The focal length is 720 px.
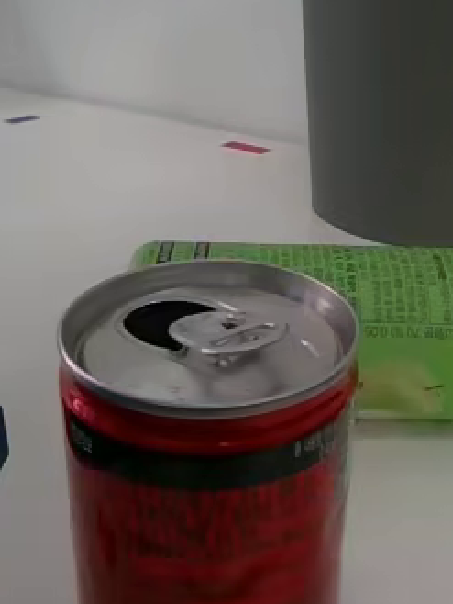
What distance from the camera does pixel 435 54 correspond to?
1.215ft

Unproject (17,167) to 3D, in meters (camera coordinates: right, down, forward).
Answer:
(-0.168, -0.109, 0.583)

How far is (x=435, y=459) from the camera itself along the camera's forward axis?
26.1 cm

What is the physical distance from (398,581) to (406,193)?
257mm

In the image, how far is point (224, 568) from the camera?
11.9cm

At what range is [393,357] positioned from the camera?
0.25 metres

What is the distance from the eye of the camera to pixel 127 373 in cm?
11.6

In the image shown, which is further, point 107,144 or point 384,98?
point 107,144

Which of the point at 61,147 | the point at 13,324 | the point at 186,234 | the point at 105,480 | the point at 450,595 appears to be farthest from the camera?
the point at 61,147

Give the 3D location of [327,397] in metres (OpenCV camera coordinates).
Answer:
(0.016, 0.015, 0.115)

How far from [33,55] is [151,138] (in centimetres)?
26.5

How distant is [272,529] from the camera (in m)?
0.12

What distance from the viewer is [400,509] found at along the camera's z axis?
0.24 metres

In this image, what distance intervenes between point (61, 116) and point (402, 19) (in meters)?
0.47

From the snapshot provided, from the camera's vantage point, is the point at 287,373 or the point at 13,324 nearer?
the point at 287,373

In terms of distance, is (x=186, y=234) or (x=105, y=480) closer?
(x=105, y=480)

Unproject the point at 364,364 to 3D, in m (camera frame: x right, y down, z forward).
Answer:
(0.047, 0.021, 0.248)

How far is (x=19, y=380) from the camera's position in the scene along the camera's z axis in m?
0.31

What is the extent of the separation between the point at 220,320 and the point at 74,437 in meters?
0.03

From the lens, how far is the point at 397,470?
256 millimetres

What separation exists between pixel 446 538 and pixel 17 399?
0.555 ft

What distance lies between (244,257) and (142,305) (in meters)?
0.13

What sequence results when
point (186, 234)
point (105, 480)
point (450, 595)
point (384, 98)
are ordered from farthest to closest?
point (186, 234)
point (384, 98)
point (450, 595)
point (105, 480)
